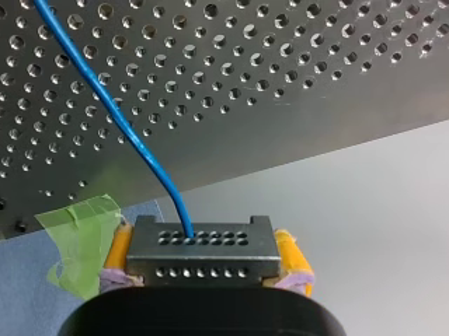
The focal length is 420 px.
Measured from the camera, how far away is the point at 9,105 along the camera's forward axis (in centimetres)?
28.6

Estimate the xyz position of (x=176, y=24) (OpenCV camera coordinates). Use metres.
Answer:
(-0.030, -0.089, 0.265)

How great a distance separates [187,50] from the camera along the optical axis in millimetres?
281

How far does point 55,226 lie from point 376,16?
0.985ft

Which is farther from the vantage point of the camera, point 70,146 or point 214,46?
point 70,146

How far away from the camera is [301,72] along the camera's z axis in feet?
0.970

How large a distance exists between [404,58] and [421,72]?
1.9 cm

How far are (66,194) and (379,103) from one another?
25.5 centimetres

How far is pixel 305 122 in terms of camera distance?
0.324 m

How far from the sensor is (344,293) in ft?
2.197

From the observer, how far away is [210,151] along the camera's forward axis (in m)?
0.332

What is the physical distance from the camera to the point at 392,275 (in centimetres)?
66.8

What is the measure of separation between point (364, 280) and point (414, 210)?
157 mm

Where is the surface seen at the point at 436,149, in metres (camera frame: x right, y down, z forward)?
(0.230, -0.020, 0.476)

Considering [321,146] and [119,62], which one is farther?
[321,146]

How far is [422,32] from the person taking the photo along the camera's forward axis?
288 millimetres

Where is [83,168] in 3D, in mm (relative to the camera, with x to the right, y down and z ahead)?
(-112, 1, 329)

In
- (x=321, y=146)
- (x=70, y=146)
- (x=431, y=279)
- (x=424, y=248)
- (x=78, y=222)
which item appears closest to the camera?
(x=70, y=146)

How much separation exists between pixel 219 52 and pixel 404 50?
125mm

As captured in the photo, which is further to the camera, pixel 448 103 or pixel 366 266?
pixel 366 266

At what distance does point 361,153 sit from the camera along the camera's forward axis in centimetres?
49.0

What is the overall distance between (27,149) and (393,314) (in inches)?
23.52

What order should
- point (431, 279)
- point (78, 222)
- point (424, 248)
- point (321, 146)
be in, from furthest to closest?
point (431, 279), point (424, 248), point (78, 222), point (321, 146)
